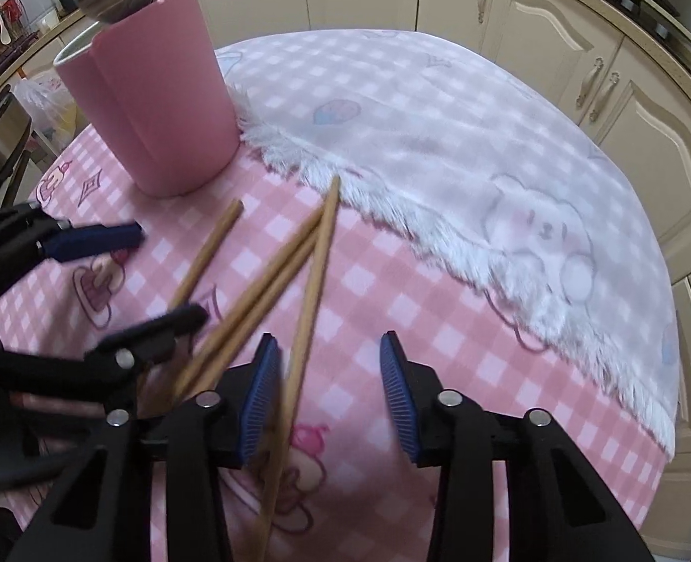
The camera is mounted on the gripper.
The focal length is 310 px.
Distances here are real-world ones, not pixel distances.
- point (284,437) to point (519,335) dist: 11.2 centimeters
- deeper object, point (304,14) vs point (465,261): Point (304,14)
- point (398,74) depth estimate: 19.2 centimeters
